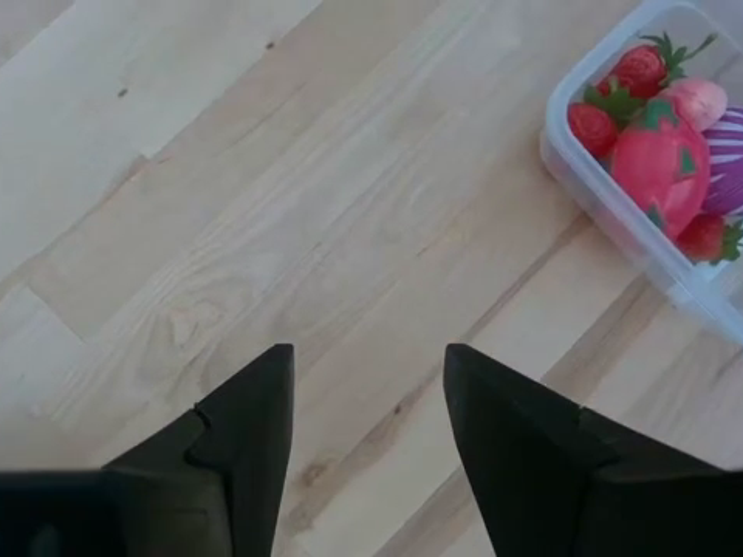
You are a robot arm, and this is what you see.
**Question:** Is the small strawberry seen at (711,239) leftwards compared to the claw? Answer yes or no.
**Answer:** No

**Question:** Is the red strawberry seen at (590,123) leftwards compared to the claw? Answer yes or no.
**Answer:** No

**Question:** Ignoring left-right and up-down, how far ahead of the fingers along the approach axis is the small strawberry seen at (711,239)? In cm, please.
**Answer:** 15.5 cm

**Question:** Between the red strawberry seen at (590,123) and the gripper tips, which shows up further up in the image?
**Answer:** The red strawberry seen at (590,123)

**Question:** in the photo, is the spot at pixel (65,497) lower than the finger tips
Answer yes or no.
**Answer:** Yes

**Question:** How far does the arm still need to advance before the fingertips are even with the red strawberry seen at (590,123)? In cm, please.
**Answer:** 16.6 cm

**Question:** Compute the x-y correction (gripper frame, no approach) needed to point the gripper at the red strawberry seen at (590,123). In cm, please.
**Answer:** Right 12.1 cm; up 4.6 cm

